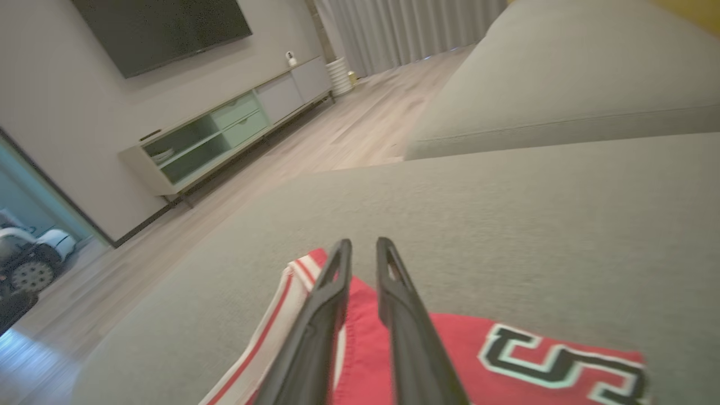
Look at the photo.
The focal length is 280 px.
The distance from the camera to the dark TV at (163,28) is 1.9 m.
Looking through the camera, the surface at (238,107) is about 2.2 m away.
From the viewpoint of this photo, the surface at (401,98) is 2.2 m away.
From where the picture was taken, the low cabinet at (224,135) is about 2.1 m away.
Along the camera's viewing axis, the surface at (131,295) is 1.3 m out.
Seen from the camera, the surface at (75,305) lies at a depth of 1.4 m.
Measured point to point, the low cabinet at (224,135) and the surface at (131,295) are 1.3 m apart.
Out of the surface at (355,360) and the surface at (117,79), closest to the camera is the surface at (355,360).
